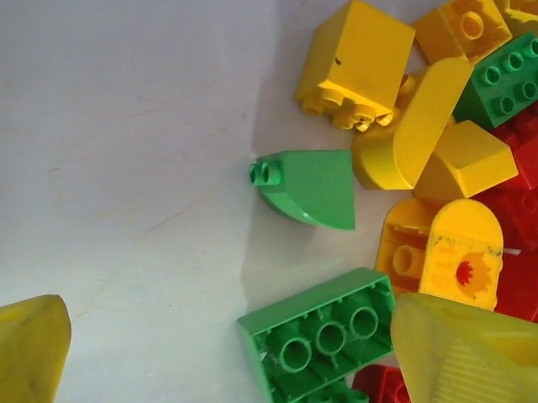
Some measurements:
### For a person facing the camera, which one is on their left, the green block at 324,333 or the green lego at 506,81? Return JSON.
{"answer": "the green lego"}

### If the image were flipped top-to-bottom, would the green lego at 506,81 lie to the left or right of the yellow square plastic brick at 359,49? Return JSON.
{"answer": "right"}

